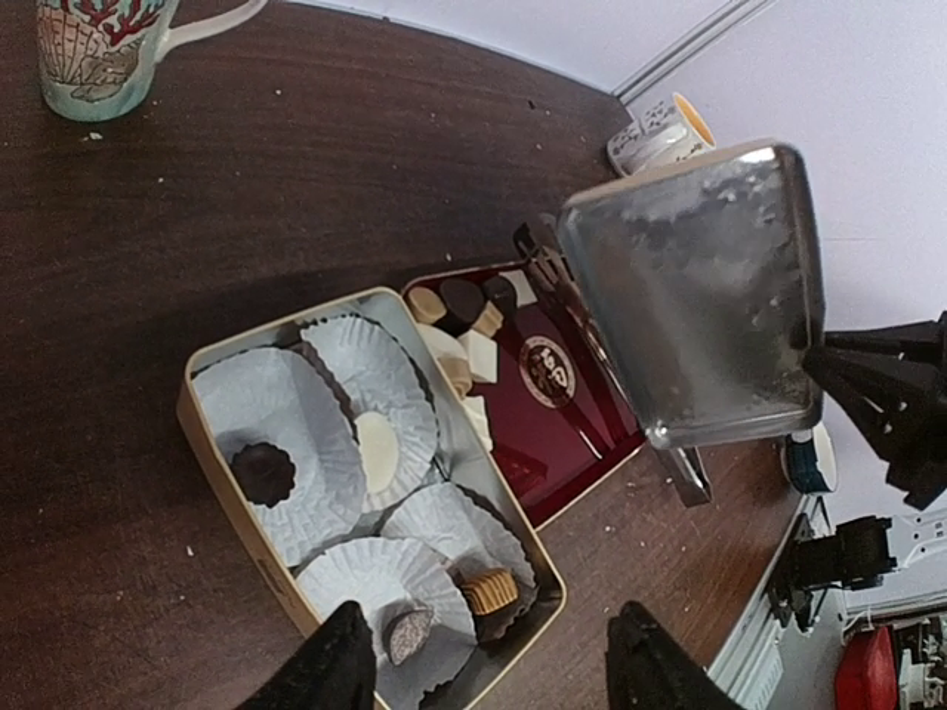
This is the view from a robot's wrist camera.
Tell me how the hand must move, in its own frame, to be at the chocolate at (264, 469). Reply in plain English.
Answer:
Go 10.0 cm to the left, 3.5 cm down and 10.1 cm forward.
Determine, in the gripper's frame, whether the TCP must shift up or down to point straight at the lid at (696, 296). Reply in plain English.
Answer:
For pointing at the lid at (696, 296), the required vertical shift in the gripper's frame is up.
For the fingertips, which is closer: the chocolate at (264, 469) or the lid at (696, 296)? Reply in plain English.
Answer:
It's the chocolate that's closer.
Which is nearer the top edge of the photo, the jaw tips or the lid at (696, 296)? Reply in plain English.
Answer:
The lid at (696, 296) is closer to the top edge than the jaw tips.
